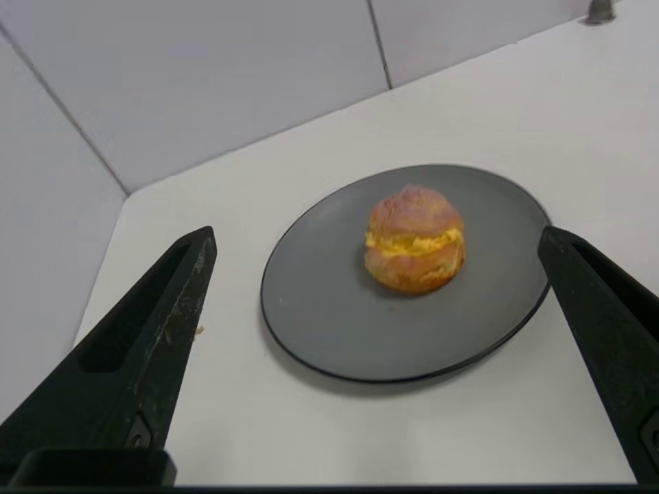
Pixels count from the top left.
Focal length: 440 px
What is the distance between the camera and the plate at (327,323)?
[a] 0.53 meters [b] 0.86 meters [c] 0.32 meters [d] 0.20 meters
c
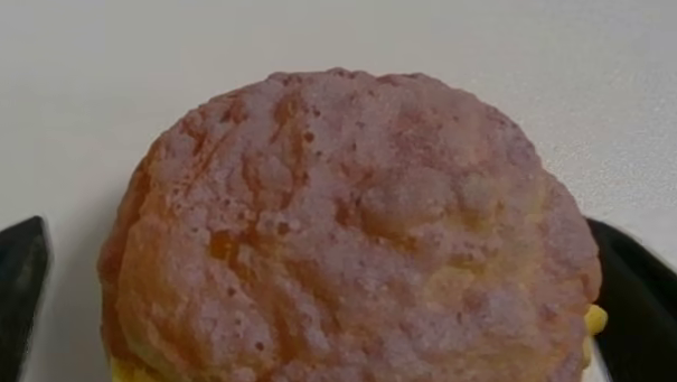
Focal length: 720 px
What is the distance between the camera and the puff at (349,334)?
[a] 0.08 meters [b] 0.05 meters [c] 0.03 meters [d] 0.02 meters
a
